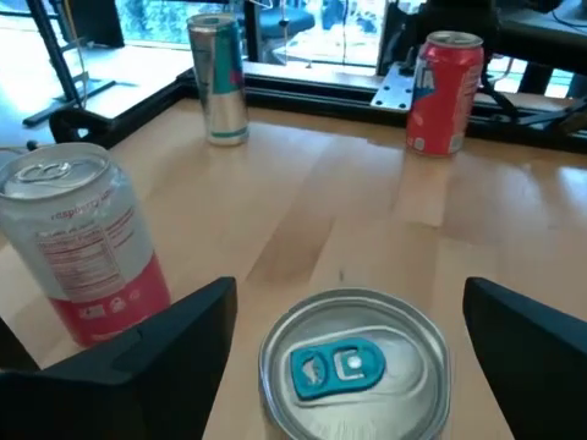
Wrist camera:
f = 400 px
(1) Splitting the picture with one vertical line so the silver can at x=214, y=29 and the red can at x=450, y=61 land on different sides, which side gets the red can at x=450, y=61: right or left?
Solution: right
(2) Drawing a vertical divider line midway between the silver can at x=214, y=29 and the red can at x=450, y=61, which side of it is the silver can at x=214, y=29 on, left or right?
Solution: left
